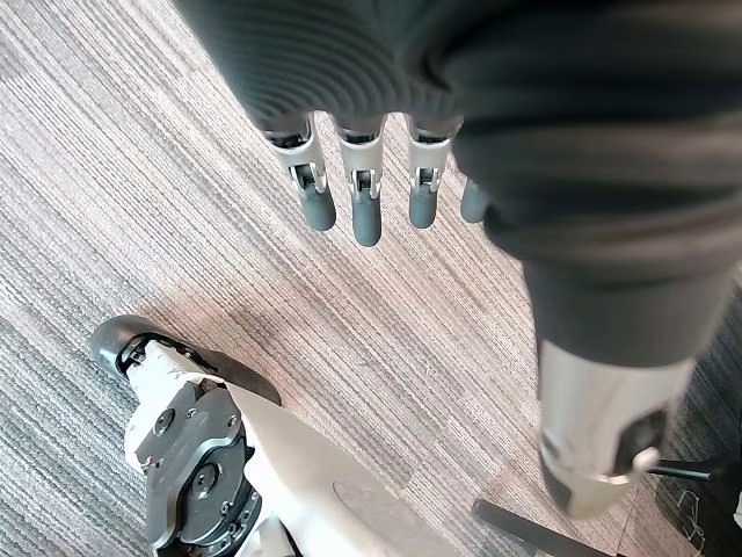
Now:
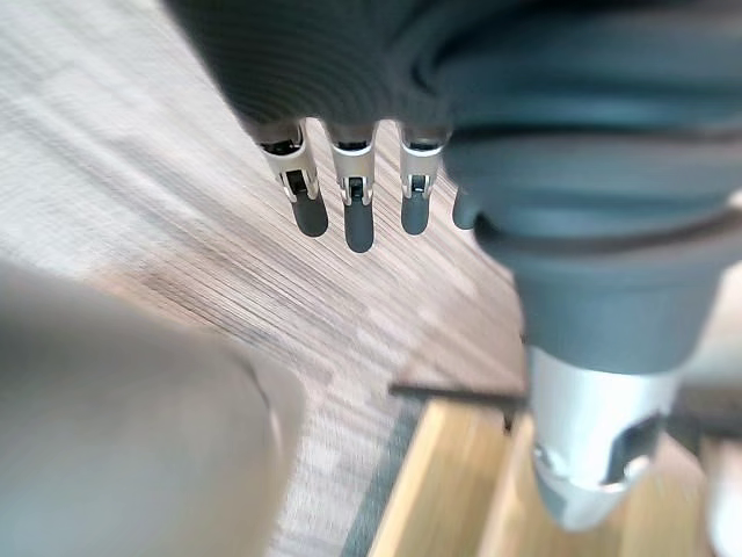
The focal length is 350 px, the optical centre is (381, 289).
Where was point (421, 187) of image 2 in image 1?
moved
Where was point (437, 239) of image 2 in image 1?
hidden
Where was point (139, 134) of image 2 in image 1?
[265, 149]
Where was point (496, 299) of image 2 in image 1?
hidden
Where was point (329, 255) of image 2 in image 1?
[432, 318]
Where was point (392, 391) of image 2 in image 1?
[481, 510]
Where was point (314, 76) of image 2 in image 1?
on the gripper
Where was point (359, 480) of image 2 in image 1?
out of view
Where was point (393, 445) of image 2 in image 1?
out of view
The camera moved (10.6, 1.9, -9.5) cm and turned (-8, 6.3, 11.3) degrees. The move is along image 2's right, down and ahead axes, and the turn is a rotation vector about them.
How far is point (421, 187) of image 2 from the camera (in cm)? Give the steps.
Match in image 1: it moved, so can't triangulate
Estimated depth ≈ 14.7 cm
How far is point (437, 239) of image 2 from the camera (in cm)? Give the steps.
Match in image 1: hidden, so can't triangulate
Estimated depth ≈ 73.9 cm
